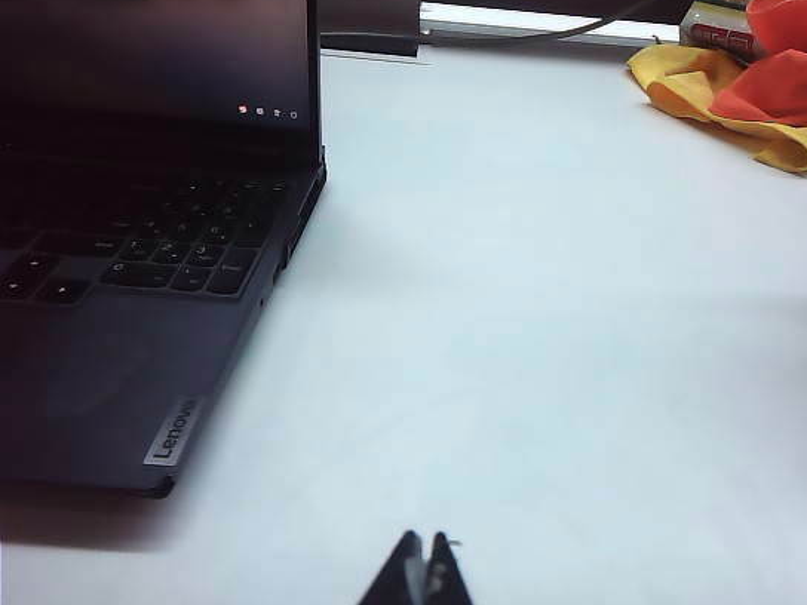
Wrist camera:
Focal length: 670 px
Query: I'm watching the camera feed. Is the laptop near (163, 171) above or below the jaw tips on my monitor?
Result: above
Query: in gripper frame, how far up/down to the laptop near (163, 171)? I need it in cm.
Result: down: 7.2
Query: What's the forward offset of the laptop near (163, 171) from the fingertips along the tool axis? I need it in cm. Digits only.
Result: 29.5
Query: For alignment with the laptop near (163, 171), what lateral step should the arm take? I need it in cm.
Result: left: 18.0
